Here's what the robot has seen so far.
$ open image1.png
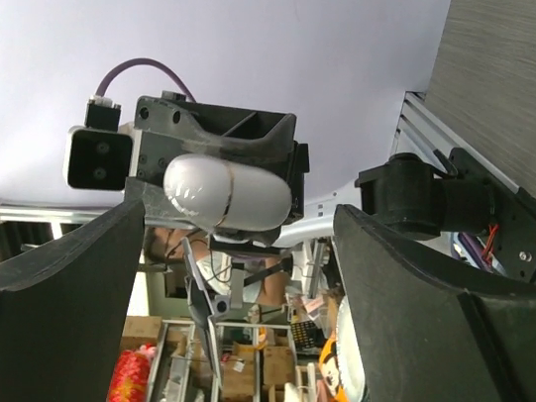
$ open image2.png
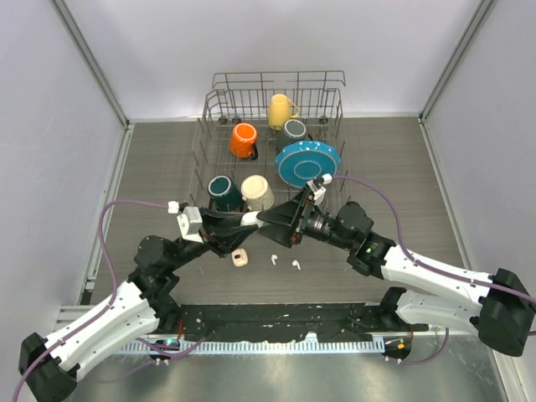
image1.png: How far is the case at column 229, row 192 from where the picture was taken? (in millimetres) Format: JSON {"result_mm": 133}
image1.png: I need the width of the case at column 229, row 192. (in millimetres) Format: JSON {"result_mm": 27}
